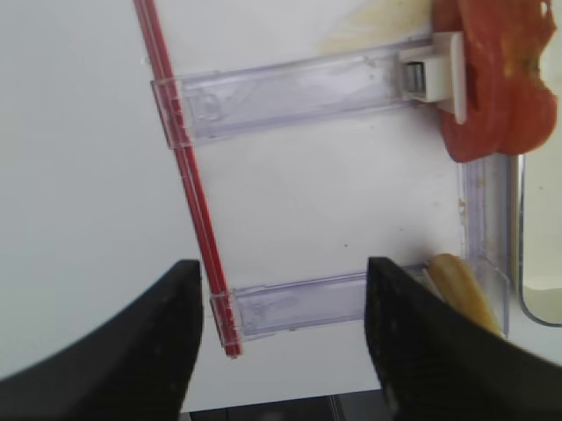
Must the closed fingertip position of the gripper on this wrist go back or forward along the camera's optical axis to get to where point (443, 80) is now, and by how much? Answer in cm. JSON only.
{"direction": "forward", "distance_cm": 7.6}

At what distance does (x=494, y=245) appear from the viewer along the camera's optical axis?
27.4 cm

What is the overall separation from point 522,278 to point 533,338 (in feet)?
0.215

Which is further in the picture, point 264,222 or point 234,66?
point 264,222

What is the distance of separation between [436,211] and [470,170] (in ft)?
0.103

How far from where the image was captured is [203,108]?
24.3cm

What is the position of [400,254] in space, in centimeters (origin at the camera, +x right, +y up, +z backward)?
(7.6, -4.2, -27.8)

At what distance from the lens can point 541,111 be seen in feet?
0.616

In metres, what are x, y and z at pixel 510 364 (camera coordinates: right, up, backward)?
(0.035, -0.027, -0.067)

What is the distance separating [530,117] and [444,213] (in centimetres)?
9.2

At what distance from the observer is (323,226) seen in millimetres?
270

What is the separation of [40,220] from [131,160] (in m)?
0.071

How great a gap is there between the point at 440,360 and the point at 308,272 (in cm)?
21.2

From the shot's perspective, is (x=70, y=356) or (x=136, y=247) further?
(x=136, y=247)

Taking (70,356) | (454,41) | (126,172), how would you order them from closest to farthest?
(70,356)
(454,41)
(126,172)

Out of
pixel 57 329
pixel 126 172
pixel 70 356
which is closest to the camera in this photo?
pixel 70 356

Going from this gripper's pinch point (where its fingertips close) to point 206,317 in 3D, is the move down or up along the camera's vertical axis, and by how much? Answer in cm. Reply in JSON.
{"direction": "down", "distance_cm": 5.9}

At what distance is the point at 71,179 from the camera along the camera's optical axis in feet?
0.844

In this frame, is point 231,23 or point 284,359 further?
point 284,359

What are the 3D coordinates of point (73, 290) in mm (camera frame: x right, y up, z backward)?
(-137, -66, -284)

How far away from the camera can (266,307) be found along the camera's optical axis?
11.41 inches

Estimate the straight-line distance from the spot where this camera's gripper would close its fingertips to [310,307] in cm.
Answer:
17.8

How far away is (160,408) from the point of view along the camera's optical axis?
0.274 ft

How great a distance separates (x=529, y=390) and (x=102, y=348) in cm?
6.5

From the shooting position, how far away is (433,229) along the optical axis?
272mm

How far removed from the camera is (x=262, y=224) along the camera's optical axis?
269 mm

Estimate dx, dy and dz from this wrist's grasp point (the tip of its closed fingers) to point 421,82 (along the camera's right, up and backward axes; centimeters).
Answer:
(6.5, 7.8, -8.3)
